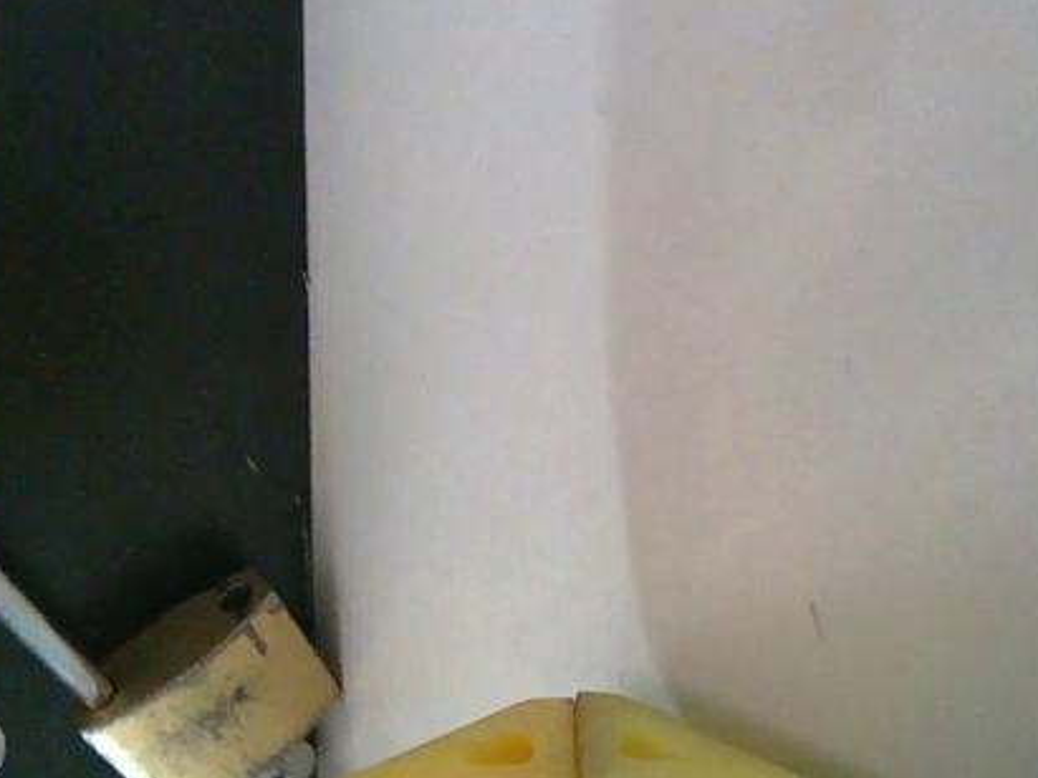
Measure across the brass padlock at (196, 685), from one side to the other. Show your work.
Real size ≈ 2.7 cm
Edges: (150, 626), (262, 770)
Size in the image = √((262 - 150)² + (770 - 626)²) = 182 px
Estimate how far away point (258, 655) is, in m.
0.136
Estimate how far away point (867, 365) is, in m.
0.069
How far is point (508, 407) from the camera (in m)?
0.104
